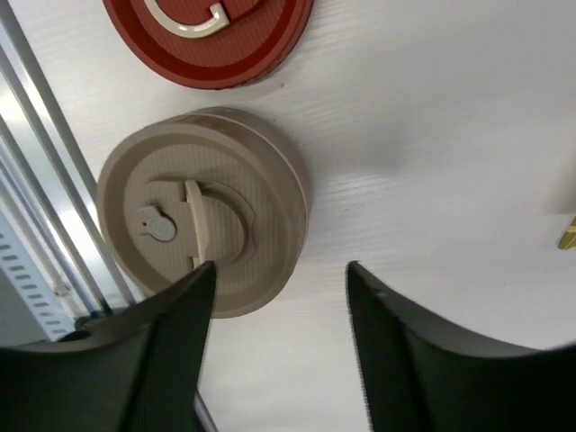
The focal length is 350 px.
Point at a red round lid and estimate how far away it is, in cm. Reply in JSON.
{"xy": [202, 44], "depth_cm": 19.6}
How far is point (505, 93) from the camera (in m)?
0.19
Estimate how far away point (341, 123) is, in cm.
21.3
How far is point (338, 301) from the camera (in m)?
0.27
